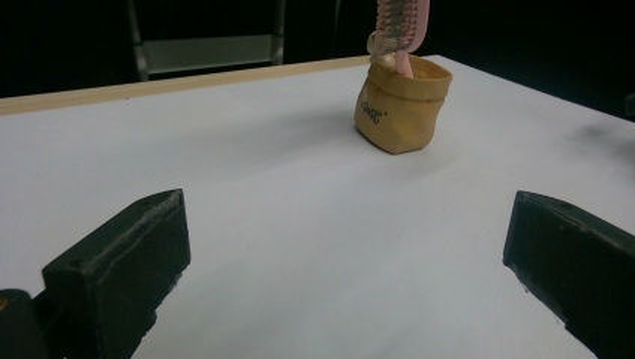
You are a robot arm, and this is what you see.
Q1. Camera distance of the spot at pixel x=327, y=77?
A1. The camera is 19.0 in from the spot at pixel x=327, y=77.

Q2. Along the viewing direction, how far away is the spot at pixel x=83, y=126?
A2. 11.7 in or so.

Q3. Can you tell how much farther the camera is from the spot at pixel x=322, y=77 than from the spot at pixel x=29, y=162?
A3. By about 9.1 in.

Q4. Which object lies further away from the lens, the spot at pixel x=444, y=83 or the spot at pixel x=195, y=229?
A4. Probably the spot at pixel x=444, y=83.

Q5. the depth at the spot at pixel x=21, y=71?
A5. About 41.2 in.

Q6. What's the length of the vector from the spot at pixel x=327, y=77 to the spot at pixel x=195, y=229?
A6. Approximately 13.4 in.

